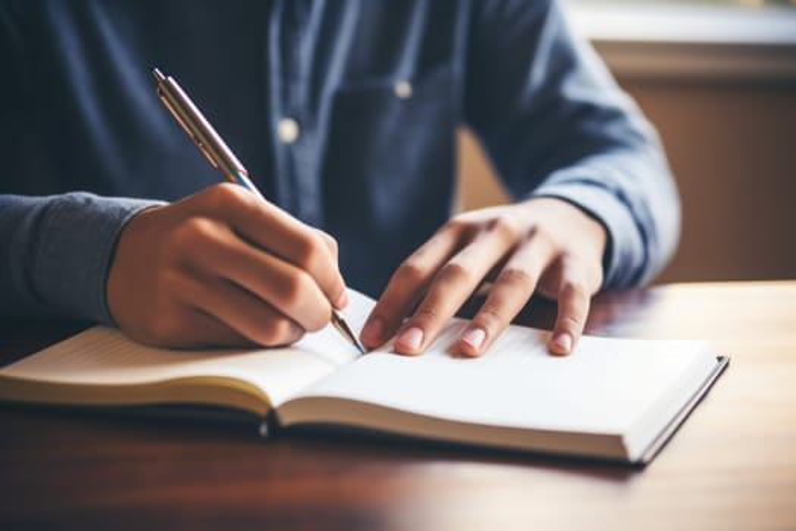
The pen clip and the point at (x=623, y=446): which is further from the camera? The more distant is the pen clip.
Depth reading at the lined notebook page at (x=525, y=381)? Around 53.0 centimeters.
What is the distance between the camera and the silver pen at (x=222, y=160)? About 60.5 centimeters from the camera.
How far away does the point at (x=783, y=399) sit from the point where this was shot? The point at (x=783, y=399) sits about 54.3 centimeters away.
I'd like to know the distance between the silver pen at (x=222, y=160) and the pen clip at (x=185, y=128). 2.0 centimeters or so.
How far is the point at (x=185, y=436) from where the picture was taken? Somewhere near 51.6 centimeters.
